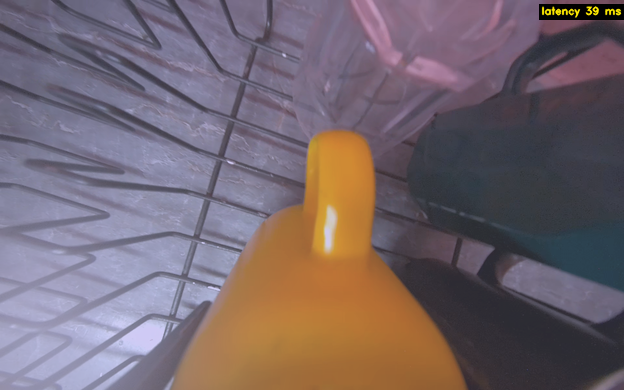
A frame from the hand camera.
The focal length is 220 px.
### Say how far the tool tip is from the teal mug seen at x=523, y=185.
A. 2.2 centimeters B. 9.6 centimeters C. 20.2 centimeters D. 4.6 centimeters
B

